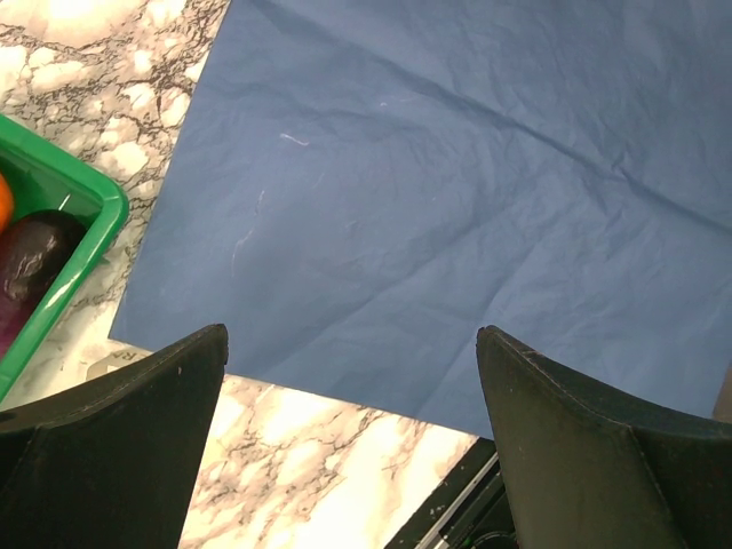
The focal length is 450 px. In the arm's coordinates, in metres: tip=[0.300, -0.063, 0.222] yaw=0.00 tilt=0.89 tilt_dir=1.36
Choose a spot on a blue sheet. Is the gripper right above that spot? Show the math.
Blue sheet: pixel (407, 174)
Where the gripper would land: (297, 303)
Gap right in the image ≈ 0.089 m
Gap up in the image ≈ 0.103 m
Image right, in the arm's axes = (cos(yaw), sin(yaw)) = (cos(0.00), sin(0.00)) = (1.000, 0.000)
Image up, in the arm's axes = (-sin(yaw), cos(yaw)) = (0.000, 1.000)
Move = gap right * image right + gap up * image up = 0.089 * (1.000, 0.000) + 0.103 * (0.000, 1.000) = (0.089, 0.103) m
New position = tip + move = (0.300, -0.063) + (0.089, 0.103) = (0.389, 0.040) m
Distance to move = sqrt(0.089^2 + 0.103^2) = 0.136 m
Lined up (within 0.02 m)? 0.136 >= 0.02, so no
